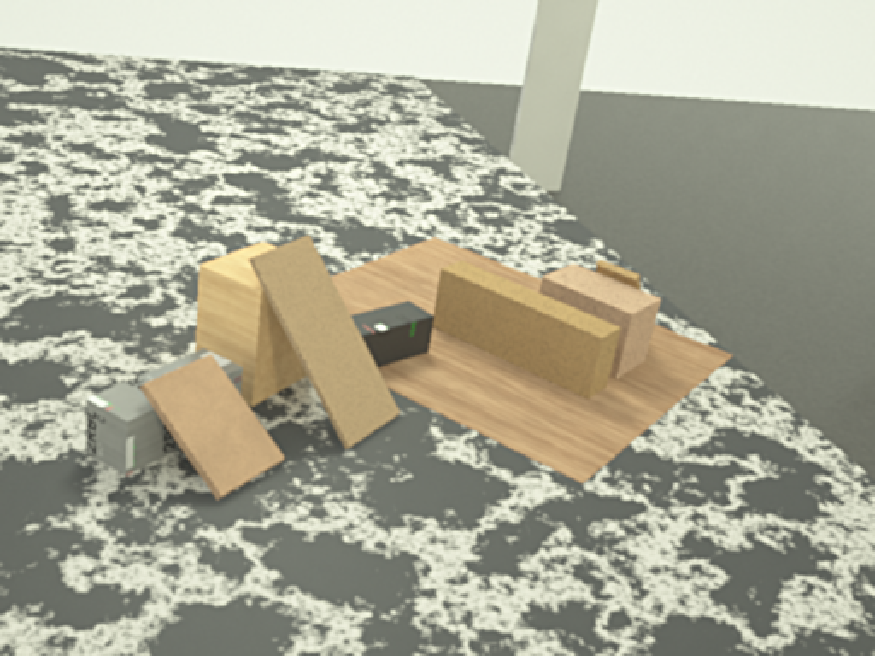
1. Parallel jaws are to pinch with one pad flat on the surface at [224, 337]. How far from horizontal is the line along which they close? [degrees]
0
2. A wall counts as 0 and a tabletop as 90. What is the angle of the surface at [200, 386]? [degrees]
55
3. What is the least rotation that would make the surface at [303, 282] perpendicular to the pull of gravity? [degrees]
48
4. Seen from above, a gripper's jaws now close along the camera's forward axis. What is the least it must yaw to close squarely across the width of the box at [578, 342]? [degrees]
37
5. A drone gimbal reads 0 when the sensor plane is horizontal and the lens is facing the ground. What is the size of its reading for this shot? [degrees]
64
